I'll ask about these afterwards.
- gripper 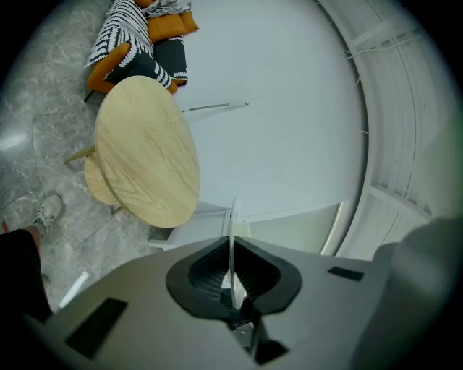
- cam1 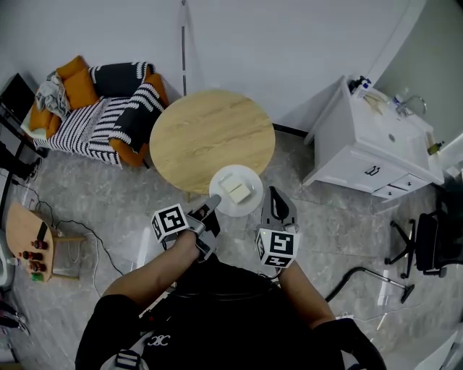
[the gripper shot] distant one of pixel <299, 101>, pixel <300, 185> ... pixel <300, 185>
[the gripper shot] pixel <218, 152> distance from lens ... 0.951 m
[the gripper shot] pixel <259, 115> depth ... 0.825 m
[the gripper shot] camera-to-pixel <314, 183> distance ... 1.020 m
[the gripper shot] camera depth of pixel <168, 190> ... 0.327 m
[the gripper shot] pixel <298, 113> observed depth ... 0.793 m
